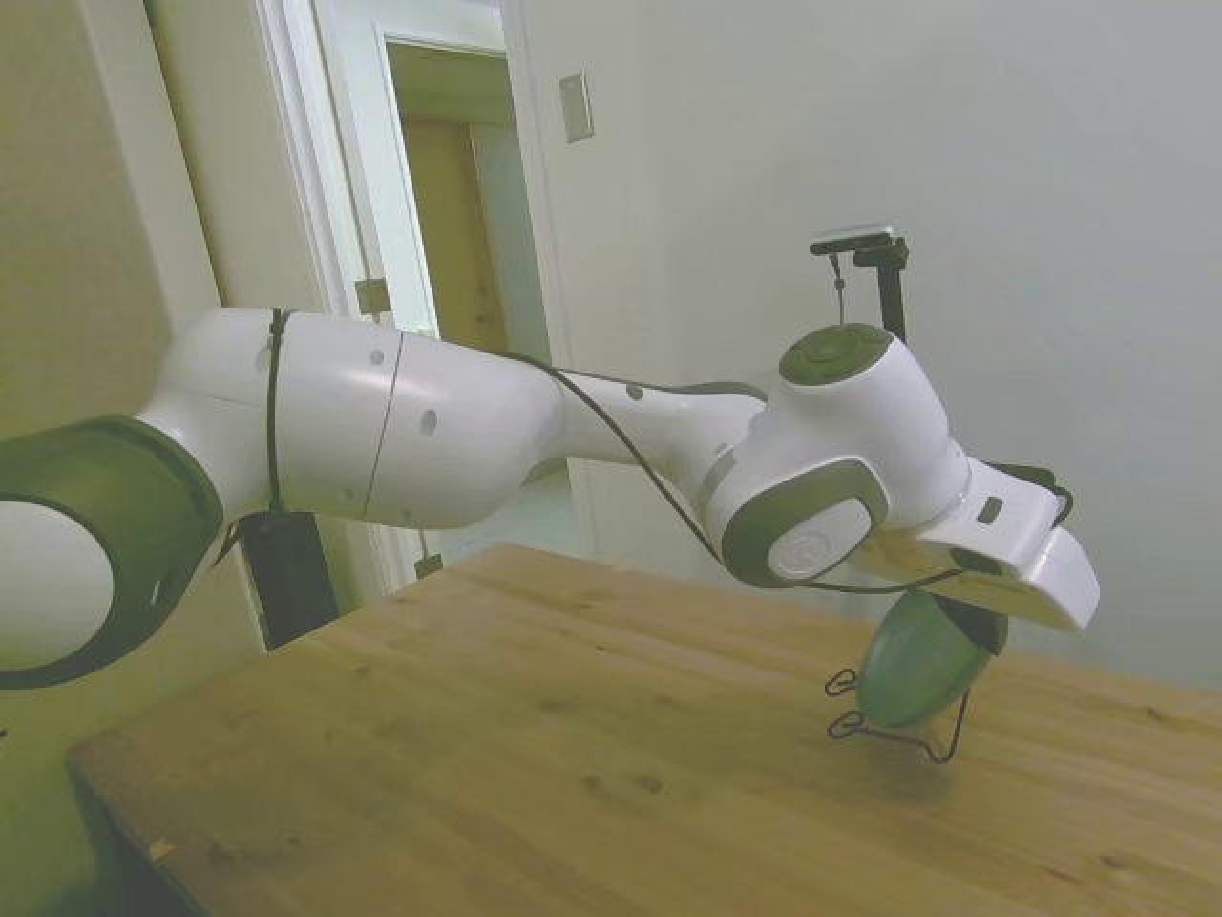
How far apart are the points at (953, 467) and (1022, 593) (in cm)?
10.4
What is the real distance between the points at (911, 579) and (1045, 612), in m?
0.106
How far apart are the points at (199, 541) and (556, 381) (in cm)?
23.1
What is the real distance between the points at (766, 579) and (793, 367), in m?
0.135
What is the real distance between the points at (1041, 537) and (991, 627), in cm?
15.3
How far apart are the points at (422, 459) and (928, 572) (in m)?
0.399
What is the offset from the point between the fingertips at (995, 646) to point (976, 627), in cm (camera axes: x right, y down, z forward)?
-3.1, -2.3, -3.0
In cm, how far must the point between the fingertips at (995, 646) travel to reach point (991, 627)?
5.4
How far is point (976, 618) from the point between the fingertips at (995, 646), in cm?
6.6
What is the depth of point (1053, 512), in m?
0.482
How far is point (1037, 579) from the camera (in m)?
0.480
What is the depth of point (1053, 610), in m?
0.498
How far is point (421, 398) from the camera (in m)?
0.377
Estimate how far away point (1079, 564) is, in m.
0.491
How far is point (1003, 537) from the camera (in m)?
0.480
